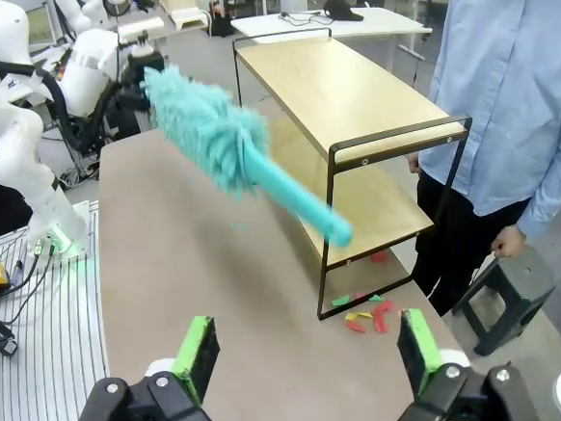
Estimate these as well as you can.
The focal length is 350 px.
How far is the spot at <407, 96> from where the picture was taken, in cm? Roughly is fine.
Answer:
The camera is 44 centimeters from the spot at <407, 96>.
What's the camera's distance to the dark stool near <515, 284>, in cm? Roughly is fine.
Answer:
The camera is 96 centimeters from the dark stool near <515, 284>.
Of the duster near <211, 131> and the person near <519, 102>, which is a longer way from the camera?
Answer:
It would be the person.
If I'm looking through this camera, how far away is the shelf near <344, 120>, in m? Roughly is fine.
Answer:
0.40 meters.
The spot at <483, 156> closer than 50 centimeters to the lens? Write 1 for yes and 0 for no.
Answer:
0
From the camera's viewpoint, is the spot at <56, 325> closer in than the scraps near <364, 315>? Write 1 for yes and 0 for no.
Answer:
0
